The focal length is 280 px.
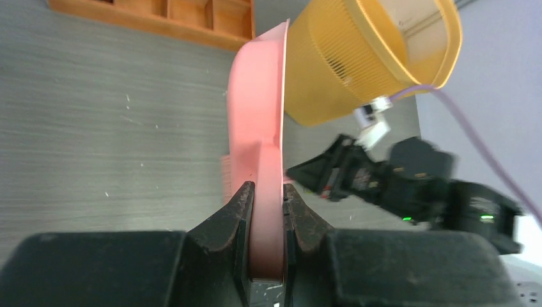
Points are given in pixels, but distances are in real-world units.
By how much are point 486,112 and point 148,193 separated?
34.67 inches

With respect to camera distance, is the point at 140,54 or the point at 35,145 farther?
the point at 140,54

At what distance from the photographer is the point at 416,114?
2.944 ft

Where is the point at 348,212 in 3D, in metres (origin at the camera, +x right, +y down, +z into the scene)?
(0.192, 0.142, 0.682)

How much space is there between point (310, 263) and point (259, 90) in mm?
120

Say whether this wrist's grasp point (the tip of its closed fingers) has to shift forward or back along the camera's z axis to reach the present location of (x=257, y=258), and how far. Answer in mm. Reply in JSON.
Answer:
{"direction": "back", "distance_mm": 56}

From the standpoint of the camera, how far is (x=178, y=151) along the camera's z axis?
1.641 feet

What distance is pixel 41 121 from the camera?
1.337ft

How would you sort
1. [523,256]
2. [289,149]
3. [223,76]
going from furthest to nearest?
[289,149] > [223,76] > [523,256]

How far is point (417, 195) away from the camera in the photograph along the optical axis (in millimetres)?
321

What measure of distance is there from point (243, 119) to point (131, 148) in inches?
14.78

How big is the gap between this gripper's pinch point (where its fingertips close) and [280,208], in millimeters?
41

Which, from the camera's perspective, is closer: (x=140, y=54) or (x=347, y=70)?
(x=347, y=70)

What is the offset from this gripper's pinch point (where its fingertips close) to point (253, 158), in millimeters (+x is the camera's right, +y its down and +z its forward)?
(-8, -16, 13)

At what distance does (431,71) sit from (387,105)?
5.89 inches

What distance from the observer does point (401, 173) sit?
11.61 inches

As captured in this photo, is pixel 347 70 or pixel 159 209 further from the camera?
pixel 159 209

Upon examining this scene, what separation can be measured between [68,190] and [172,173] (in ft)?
0.507

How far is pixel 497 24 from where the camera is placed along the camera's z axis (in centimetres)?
74.8

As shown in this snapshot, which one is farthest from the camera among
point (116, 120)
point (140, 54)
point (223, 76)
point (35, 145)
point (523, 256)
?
point (223, 76)

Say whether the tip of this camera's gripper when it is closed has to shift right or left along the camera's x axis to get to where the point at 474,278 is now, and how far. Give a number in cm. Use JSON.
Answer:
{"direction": "right", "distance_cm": 2.5}

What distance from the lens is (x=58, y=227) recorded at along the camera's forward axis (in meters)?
0.398

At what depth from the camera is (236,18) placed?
0.594m

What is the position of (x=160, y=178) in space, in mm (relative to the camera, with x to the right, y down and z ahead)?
(-191, 40, 478)

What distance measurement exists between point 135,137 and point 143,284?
0.491 m

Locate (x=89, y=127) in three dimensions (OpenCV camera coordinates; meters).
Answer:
(-0.289, -0.044, 0.437)

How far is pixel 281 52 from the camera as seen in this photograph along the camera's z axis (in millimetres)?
156
